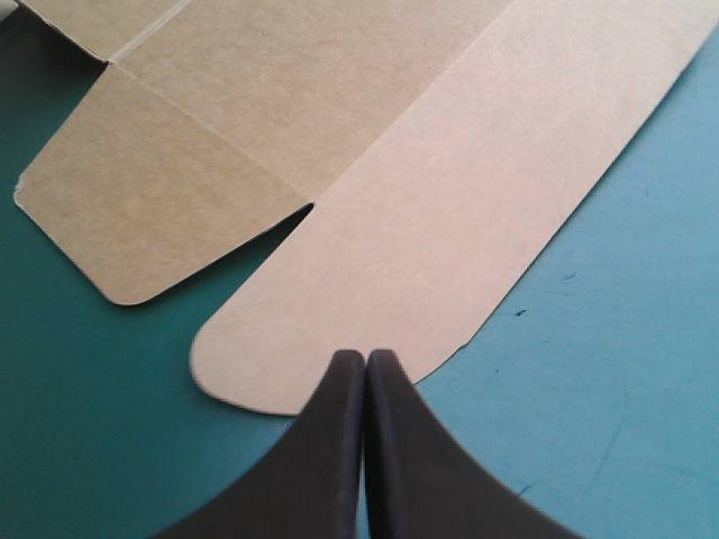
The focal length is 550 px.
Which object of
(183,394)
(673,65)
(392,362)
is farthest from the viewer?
(673,65)

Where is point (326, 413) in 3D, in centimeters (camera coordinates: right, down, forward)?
(-0.5, 2.8, 9.0)

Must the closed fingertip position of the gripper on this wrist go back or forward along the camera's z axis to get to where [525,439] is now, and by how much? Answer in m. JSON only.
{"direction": "forward", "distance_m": 0.110}

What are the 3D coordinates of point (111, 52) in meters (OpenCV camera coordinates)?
(-0.159, -0.123, 0.361)

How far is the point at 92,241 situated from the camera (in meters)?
0.29

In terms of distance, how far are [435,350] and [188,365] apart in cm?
11.3

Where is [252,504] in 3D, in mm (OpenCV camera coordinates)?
(-12, 30, 65)

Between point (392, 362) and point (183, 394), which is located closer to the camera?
point (392, 362)

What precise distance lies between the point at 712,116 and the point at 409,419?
1.077 ft

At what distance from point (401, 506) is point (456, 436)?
0.589 feet

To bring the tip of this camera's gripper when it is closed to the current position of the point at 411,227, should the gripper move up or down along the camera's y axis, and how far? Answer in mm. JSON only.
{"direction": "up", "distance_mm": 41}

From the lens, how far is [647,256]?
27.8cm

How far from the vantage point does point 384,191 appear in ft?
0.98

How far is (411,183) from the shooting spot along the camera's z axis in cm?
30.2

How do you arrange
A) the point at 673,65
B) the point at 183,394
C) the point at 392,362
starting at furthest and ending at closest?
the point at 673,65 > the point at 183,394 > the point at 392,362

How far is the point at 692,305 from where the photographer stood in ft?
0.86

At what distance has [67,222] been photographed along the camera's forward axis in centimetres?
29.6

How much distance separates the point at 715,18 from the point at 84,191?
40.5cm

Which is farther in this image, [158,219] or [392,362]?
[158,219]

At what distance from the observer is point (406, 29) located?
368 mm

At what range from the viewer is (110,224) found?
0.29 m

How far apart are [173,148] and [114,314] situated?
10.3 cm

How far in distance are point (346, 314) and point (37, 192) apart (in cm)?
18.6

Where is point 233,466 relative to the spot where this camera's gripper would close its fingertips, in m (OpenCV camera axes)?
(-0.053, 0.060, 0.108)

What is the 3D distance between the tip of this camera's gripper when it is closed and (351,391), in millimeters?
26

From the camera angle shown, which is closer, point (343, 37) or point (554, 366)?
point (554, 366)

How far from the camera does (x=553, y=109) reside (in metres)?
0.33
